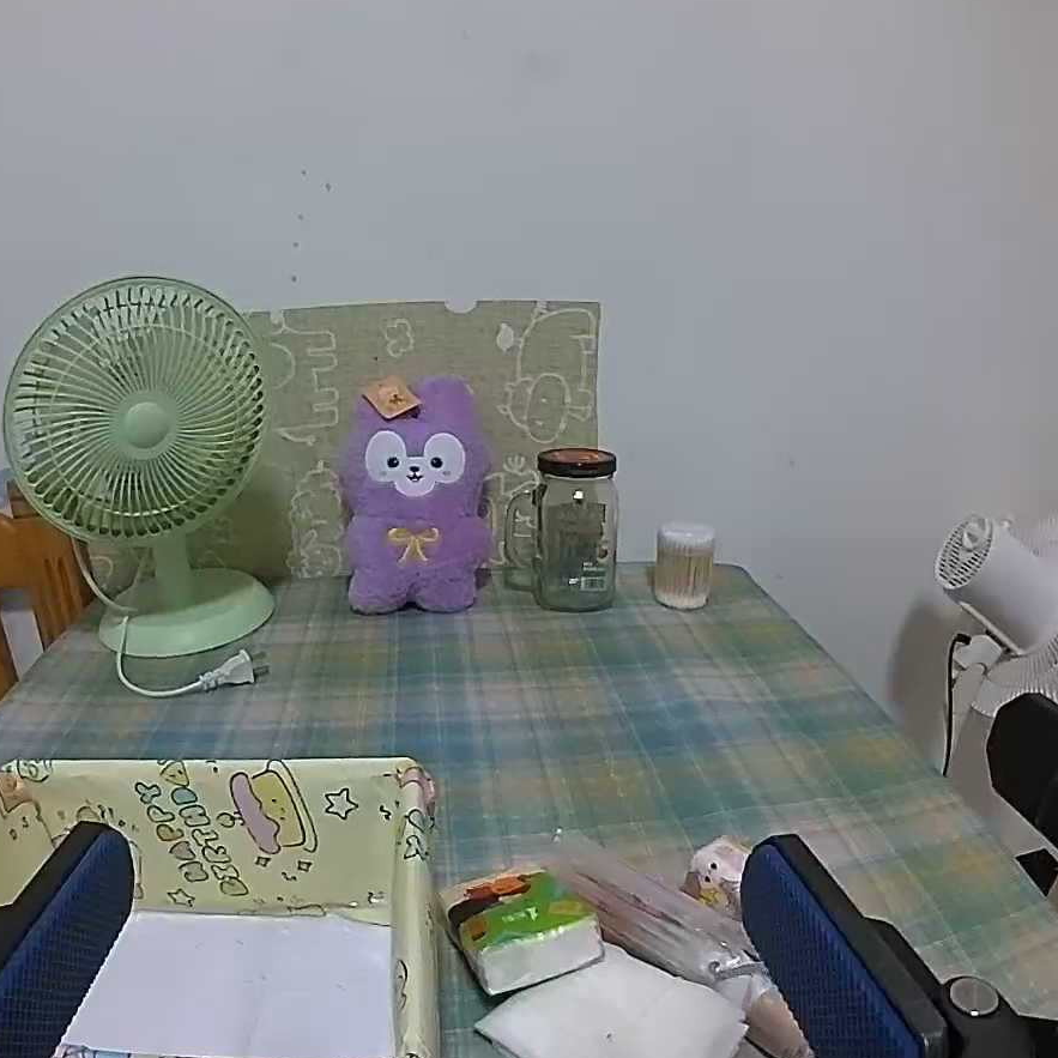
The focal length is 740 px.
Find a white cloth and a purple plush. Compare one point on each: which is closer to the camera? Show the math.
White cloth: pixel (621, 1038), depth ≈ 24.3 cm
Purple plush: pixel (415, 470), depth ≈ 65.1 cm
Comparison: 24.3 < 65.1
Closer: white cloth
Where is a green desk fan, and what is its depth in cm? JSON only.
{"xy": [135, 394], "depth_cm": 49.5}
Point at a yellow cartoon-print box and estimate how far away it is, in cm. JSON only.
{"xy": [235, 838], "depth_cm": 30.6}
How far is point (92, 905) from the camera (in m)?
0.093
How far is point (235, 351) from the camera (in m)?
0.528
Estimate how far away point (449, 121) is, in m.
0.591
